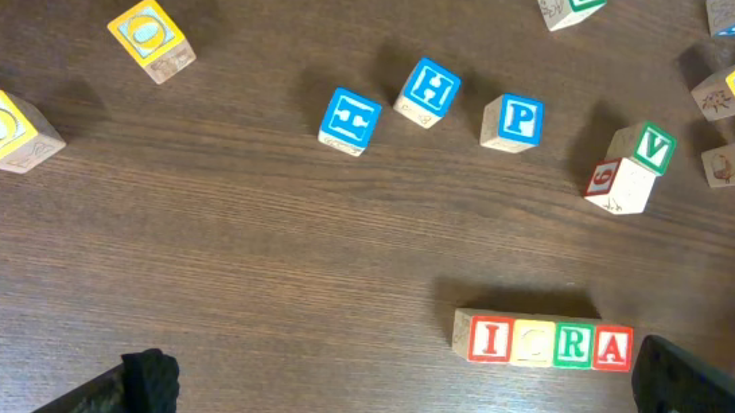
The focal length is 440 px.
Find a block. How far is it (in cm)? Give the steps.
Pixel: (147, 34)
Edges: (133, 57), (173, 23)
Span in the image = √((173 - 133)² + (57 - 23)²) = 52 px
Physical span ≈ 3.0 cm
Depth = focal length · physical span / span in the image = 440 · 3.0 / 52 = 25.4 cm
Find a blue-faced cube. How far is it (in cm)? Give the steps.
Pixel: (352, 117)
Edges: (339, 148), (360, 96)
Span in the image = √((360 - 339)² + (148 - 96)²) = 56 px
Physical span ≈ 3.5 cm
Depth = focal length · physical span / span in the image = 440 · 3.5 / 56 = 27.5 cm
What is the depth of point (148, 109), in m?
0.273
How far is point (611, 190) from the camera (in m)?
0.306
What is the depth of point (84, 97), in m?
0.265
